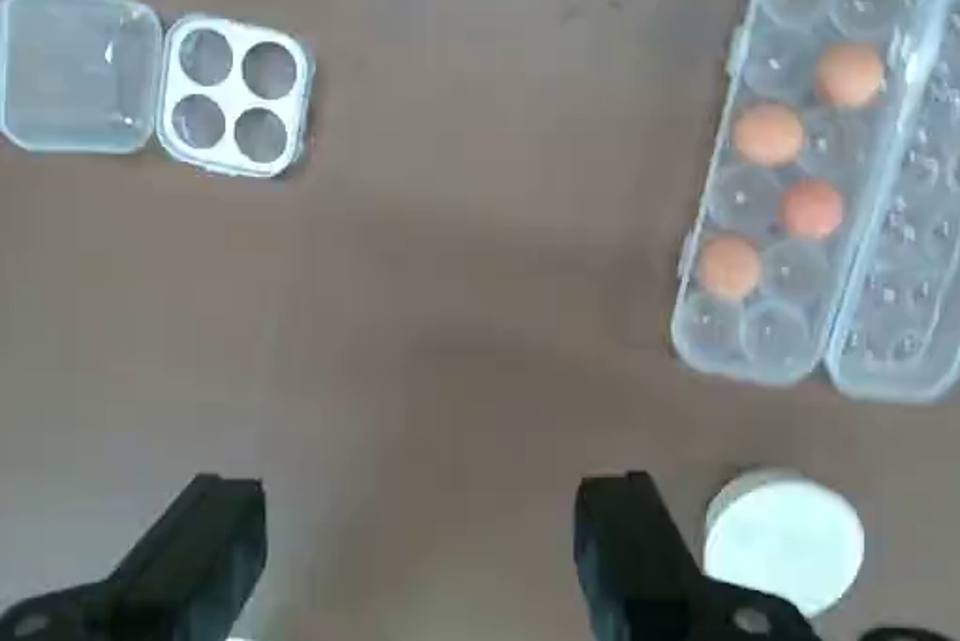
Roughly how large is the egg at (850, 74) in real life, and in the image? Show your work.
Actual span ≈ 4.1 cm
Opposite edges: (850, 44), (850, 108)
Span in pixels = 108 - 44 = 64 px
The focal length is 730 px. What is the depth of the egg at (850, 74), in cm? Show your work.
Distance from the camera = focal length · actual span / span in pixels = 730 · 4.1 / 64 = 46.8 cm
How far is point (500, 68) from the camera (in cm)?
53.0
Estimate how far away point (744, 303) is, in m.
0.53
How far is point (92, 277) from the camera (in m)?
0.59
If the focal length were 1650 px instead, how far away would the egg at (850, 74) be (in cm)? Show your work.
Distance from the camera = focal length · actual span / span in pixels = 1650 · 4.1 / 64 = 105.7 cm
